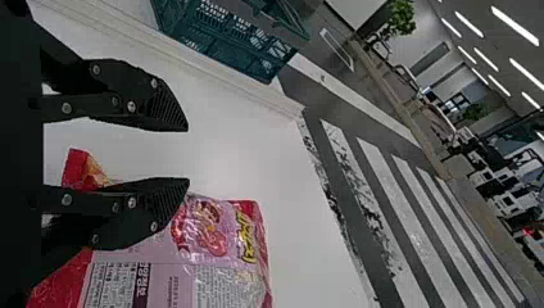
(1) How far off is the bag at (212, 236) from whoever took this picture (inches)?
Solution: 10.9 in.
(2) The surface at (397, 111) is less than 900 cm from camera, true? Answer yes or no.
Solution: Yes.
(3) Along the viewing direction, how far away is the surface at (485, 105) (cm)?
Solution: 1092.7 cm.
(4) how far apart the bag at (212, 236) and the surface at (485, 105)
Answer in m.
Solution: 13.667 m.
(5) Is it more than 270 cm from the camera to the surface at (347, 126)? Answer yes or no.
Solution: Yes.
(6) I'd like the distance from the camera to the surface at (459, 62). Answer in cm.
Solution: 1006.7 cm.
